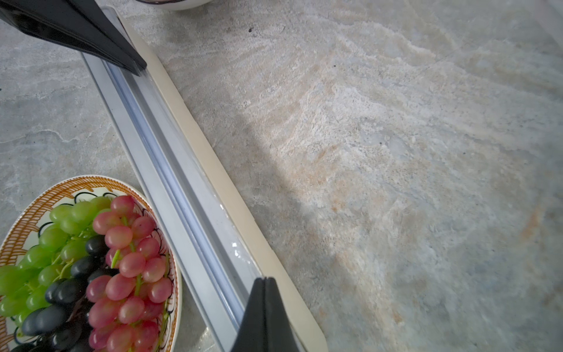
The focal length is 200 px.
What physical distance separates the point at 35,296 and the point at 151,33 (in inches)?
11.13

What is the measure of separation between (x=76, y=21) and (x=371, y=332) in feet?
0.977

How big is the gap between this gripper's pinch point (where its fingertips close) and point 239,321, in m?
0.036

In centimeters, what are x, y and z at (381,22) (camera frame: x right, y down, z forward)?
(11.4, -14.6, 20.1)

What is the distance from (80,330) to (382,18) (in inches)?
15.24

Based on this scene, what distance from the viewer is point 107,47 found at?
0.455 feet

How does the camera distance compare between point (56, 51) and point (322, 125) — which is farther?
point (56, 51)

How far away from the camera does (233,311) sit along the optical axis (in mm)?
116

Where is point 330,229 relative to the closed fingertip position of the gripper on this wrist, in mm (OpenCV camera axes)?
(56, -4, 87)

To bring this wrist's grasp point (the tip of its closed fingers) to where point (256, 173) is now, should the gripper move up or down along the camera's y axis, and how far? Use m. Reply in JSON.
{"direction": "up", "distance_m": 0.053}

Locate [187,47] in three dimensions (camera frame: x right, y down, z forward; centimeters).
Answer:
(-9.9, -14.4, 23.7)

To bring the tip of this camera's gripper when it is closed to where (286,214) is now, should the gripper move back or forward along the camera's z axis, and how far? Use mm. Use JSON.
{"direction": "forward", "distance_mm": 95}

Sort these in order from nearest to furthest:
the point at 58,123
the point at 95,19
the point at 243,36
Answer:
the point at 95,19
the point at 243,36
the point at 58,123

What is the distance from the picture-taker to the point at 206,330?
0.186 metres

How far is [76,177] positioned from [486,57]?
399mm

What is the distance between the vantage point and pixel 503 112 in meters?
0.172

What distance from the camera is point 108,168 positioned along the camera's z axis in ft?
0.756

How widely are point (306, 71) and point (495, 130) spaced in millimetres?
175

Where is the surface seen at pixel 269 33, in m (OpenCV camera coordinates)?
(0.000, -0.149, 0.221)

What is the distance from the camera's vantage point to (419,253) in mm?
167

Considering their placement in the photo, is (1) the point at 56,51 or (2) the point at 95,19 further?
(1) the point at 56,51

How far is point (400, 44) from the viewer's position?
0.640 feet

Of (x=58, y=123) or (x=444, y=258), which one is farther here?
(x=58, y=123)

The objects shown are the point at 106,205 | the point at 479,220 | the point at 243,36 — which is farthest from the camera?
the point at 243,36

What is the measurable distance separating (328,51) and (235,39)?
106mm

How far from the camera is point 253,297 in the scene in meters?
0.079

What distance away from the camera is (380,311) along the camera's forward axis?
0.545ft
